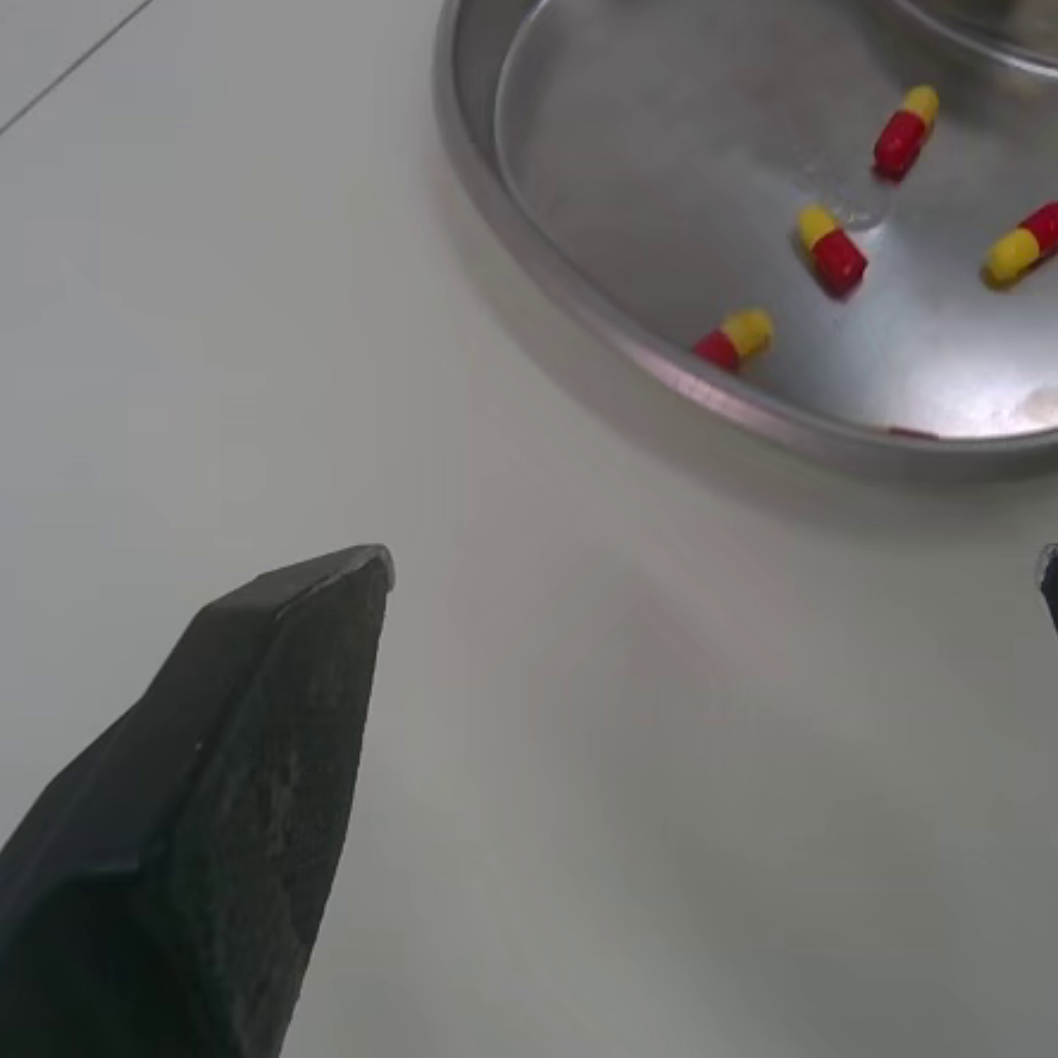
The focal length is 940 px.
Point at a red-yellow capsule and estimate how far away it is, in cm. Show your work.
Pixel: (906, 134)
Endpoints: (884, 172), (931, 89)
Span in the image = sqrt((931 - 884)**2 + (172 - 89)**2) = 95 px
Real span ~ 2.1 cm
Depth = focal length * real span / span in the image = 940 * 2.1 / 95 = 20.8 cm
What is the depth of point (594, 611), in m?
0.174
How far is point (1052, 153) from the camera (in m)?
0.195
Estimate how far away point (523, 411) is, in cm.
19.5
